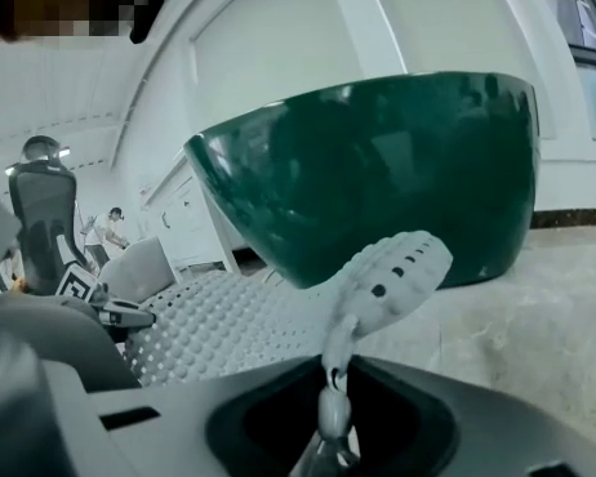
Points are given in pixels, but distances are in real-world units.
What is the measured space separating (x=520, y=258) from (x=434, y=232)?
433mm

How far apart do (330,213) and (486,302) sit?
1.479 feet

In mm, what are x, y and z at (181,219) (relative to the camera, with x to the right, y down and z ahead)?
(-787, -134, 1271)

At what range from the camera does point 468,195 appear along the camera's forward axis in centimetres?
31.3

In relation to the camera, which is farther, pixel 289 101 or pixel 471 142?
pixel 289 101

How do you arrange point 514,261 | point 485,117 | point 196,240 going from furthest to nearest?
point 196,240 > point 514,261 > point 485,117

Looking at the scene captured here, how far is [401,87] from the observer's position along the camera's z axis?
0.29 metres

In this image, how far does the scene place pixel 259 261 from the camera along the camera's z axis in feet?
4.90

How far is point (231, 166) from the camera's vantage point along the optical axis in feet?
1.69

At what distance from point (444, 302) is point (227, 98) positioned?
210.8cm

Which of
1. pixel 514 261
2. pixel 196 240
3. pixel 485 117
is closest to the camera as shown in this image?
pixel 485 117

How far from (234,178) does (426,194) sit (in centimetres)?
47.9

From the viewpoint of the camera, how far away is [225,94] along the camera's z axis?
157.6cm

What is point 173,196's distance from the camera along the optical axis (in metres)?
1.24

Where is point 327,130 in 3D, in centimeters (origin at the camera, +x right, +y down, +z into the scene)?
(5.3, -22.5, 38.1)

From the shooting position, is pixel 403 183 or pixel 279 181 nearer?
pixel 403 183

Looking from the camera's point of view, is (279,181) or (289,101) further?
(279,181)

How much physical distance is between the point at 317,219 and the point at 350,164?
0.15 m

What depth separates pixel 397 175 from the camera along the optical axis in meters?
0.36

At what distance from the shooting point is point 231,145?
48.3cm

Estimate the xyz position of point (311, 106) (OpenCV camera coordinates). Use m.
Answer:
(0.018, -0.277, 0.374)

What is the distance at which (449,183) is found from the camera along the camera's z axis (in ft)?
1.05

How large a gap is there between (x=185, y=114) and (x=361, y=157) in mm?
2341
